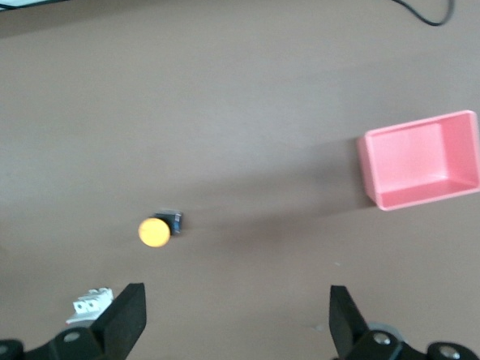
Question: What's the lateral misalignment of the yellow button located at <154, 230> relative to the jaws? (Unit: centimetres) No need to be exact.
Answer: 13 cm left

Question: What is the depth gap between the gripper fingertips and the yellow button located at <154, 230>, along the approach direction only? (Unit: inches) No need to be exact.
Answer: 10 in

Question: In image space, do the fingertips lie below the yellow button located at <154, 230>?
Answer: yes

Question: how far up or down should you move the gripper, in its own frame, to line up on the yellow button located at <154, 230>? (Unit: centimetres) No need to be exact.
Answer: 4 cm down

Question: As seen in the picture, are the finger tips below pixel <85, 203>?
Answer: yes

